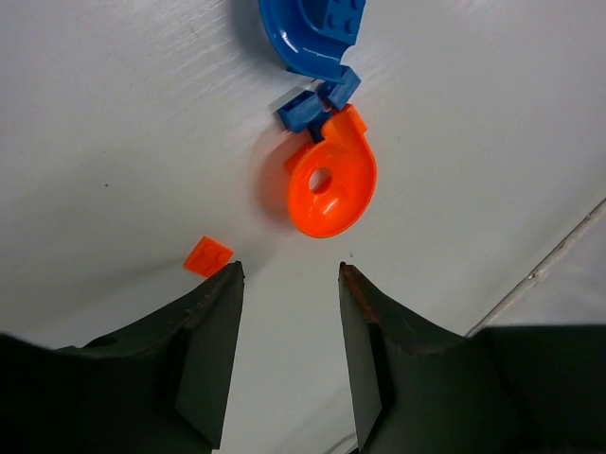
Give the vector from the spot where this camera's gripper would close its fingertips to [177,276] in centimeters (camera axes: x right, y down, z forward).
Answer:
(-4.9, 0.3, 0.9)

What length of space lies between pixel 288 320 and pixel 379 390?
140mm

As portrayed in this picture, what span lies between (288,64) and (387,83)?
66 mm

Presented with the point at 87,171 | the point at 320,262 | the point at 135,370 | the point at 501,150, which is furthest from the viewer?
the point at 501,150

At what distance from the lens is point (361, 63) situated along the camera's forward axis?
0.162 m

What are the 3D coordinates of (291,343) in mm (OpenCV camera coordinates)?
(-9, 69, 220)

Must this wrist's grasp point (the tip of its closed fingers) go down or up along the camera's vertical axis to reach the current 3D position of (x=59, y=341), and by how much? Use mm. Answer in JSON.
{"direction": "down", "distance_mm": 26}

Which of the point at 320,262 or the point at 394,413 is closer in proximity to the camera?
the point at 394,413

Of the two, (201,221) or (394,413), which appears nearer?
(394,413)

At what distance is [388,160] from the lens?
0.198m

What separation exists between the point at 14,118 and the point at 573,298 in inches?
23.49

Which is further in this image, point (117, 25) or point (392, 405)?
point (117, 25)

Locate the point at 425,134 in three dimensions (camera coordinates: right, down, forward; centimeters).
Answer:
(6.6, -5.1, 20.4)

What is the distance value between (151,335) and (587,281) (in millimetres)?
579

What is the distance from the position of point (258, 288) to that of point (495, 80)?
182mm

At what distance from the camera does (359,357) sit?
3.97 inches

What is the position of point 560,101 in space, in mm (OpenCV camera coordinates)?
(184, -91, 266)

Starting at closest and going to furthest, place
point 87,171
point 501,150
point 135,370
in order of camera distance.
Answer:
point 135,370
point 87,171
point 501,150

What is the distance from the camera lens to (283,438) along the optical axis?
262 millimetres

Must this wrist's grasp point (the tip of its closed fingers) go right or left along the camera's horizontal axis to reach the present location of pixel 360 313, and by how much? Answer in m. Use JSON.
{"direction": "right", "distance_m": 0.021}

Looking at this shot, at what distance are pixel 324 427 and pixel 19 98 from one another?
28.2 cm

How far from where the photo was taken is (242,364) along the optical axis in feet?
0.673

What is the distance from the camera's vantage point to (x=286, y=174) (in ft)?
0.545

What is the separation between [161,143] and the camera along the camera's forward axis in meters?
0.132

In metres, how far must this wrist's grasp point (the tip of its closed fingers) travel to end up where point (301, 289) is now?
0.058

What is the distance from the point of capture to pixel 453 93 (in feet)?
0.662

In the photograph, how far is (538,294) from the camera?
0.408 meters
